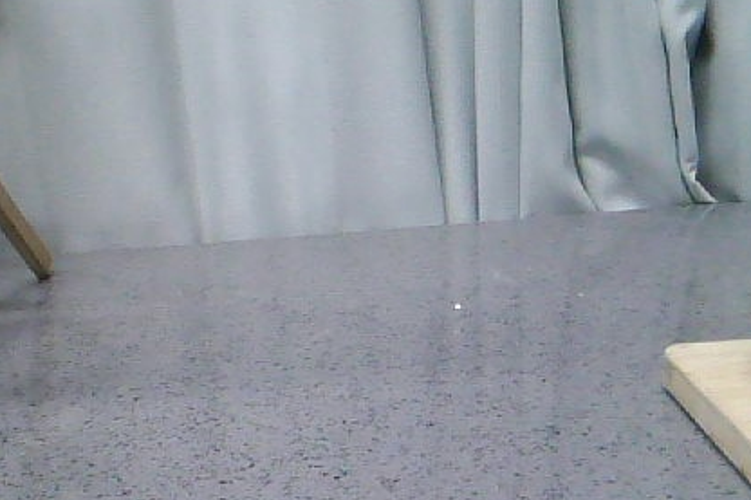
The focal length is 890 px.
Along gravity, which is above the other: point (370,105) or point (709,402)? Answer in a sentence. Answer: The one that's higher is point (370,105).
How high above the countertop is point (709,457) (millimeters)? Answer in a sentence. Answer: Measured up from the countertop, point (709,457) is at 0 millimeters.
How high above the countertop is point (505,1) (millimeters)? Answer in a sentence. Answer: Relative to the countertop, the height of point (505,1) is 161 millimeters.
